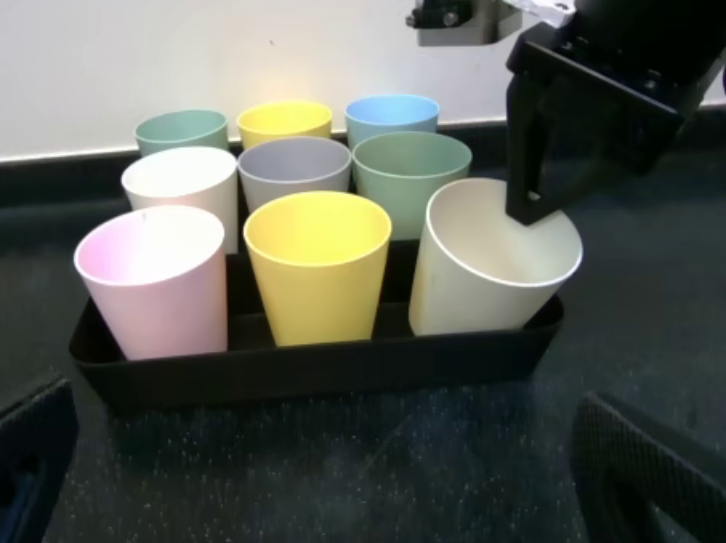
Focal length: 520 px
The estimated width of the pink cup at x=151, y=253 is 67 millimeters.
